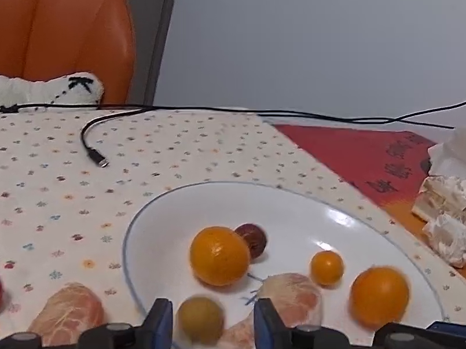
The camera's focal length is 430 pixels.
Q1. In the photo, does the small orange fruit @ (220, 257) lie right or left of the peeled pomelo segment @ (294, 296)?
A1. left

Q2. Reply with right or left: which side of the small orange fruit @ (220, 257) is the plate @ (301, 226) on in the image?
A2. right

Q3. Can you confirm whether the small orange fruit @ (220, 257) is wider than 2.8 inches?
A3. no

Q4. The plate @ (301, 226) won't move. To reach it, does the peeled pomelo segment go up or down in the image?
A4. up

